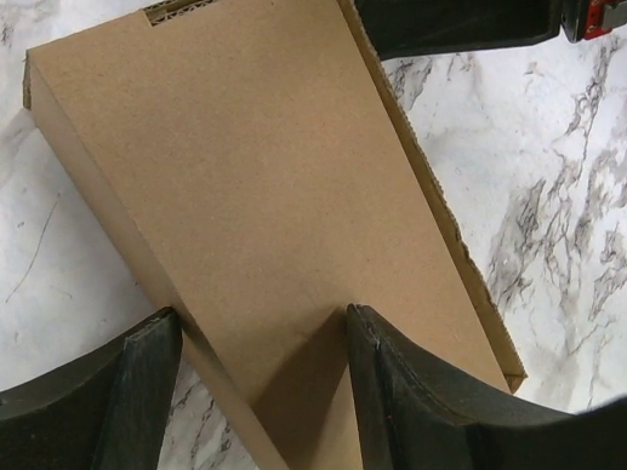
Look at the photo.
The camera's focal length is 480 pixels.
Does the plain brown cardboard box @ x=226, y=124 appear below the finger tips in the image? No
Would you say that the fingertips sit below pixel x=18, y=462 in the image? No
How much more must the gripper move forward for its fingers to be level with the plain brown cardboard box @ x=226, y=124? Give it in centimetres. 3.1
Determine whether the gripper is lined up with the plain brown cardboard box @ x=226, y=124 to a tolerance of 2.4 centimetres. No
